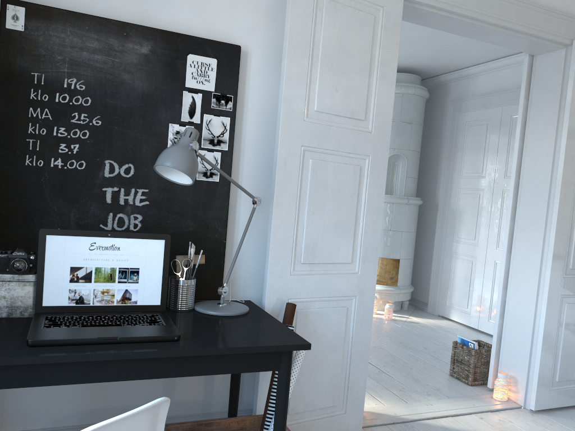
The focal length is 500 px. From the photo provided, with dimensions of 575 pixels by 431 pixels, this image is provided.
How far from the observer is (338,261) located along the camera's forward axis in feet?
8.12

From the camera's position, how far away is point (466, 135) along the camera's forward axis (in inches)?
217

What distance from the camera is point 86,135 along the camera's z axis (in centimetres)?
203

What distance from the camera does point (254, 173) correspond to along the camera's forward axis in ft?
7.81

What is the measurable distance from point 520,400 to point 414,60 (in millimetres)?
3609

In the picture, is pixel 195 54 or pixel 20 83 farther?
pixel 195 54

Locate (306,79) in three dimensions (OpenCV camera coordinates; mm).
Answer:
(88, -663, 2273)

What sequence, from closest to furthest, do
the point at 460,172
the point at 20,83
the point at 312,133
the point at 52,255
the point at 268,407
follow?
the point at 52,255
the point at 20,83
the point at 268,407
the point at 312,133
the point at 460,172

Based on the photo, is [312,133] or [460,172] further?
[460,172]

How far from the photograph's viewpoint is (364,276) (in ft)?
8.45

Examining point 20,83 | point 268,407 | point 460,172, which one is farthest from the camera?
point 460,172

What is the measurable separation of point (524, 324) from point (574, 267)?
1.57 ft

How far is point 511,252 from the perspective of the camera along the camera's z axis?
11.2ft

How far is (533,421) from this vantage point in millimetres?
3061

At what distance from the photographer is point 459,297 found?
5463 millimetres

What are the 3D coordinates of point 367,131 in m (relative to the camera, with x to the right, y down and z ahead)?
(0.40, -0.47, 2.49)

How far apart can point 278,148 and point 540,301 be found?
2095mm

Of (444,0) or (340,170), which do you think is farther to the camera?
(444,0)

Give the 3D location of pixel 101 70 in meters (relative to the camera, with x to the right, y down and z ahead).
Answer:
(-0.76, -0.63, 2.03)

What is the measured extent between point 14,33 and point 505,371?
11.2 ft

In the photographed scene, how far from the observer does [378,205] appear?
8.45 ft

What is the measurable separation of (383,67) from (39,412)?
2.24 metres

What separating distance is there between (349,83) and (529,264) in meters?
1.82
